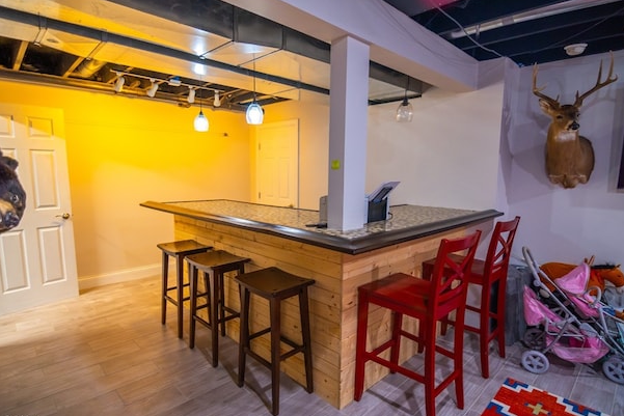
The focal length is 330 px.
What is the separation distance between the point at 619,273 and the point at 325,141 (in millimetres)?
3139

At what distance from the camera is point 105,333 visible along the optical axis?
114 inches

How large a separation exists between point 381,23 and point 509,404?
8.08ft

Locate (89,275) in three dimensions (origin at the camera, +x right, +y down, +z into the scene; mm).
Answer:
(-2705, 823, 4031)

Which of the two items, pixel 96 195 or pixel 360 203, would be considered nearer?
pixel 360 203

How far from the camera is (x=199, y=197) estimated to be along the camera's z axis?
4.92m

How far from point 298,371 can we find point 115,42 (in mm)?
2480

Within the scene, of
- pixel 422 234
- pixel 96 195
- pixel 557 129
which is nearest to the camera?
pixel 422 234

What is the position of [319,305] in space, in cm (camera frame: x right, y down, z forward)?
(5, 62, 208)

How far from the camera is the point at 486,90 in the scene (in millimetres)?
2970

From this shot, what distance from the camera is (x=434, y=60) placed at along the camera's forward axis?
2.46m

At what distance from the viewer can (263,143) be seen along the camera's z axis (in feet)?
17.2

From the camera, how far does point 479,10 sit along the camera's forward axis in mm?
2270

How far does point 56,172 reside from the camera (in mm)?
3501

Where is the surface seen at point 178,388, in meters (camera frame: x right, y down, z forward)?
(-0.89, 1.20, 2.18)

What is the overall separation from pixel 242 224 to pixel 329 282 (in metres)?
0.73

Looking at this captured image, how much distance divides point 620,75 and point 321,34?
2.57 m

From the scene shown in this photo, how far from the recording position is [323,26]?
1759 mm

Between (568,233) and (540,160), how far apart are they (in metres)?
0.72

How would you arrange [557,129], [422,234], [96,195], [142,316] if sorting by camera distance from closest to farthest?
[422,234]
[557,129]
[142,316]
[96,195]

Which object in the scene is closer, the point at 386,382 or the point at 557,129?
the point at 386,382

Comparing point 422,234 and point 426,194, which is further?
point 426,194

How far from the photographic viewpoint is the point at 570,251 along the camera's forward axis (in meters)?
2.97
